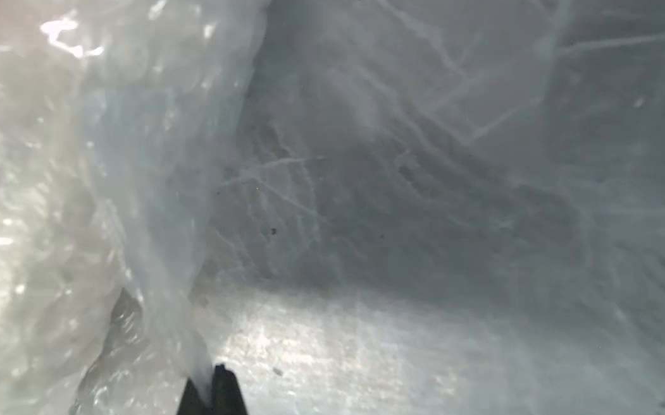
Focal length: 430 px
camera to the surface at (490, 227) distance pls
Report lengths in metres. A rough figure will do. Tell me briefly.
The z-distance from the camera to the surface at (490, 227) is 0.13 m.
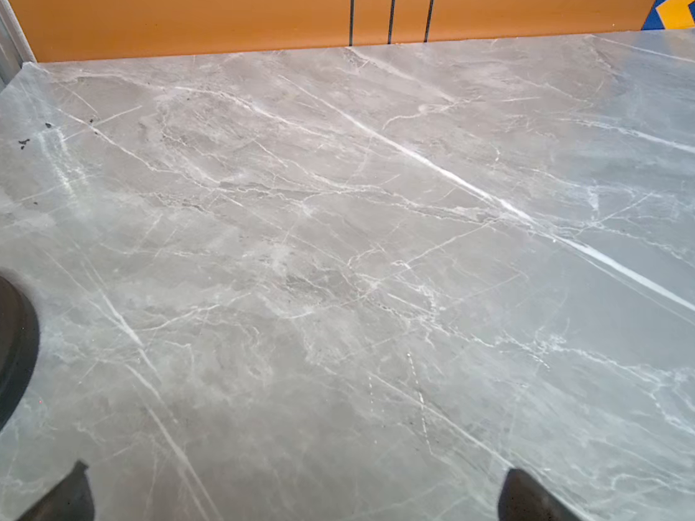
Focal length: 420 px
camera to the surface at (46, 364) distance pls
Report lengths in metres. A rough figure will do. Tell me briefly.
The z-distance from the camera to the surface at (46, 364) is 0.18 m.
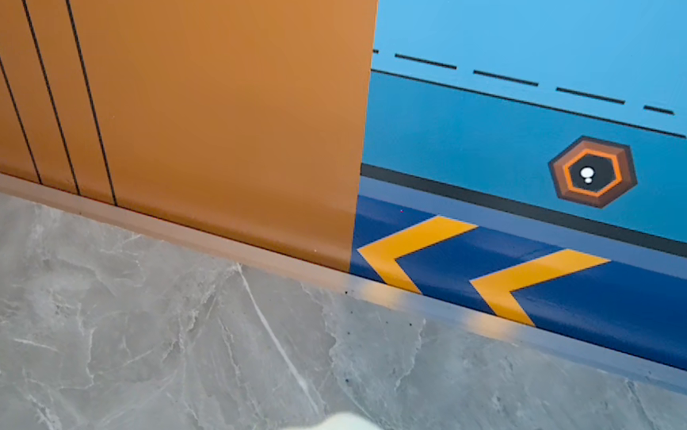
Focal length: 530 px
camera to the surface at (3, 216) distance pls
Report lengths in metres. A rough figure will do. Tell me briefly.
The z-distance from the camera to the surface at (3, 216) is 0.40 m.
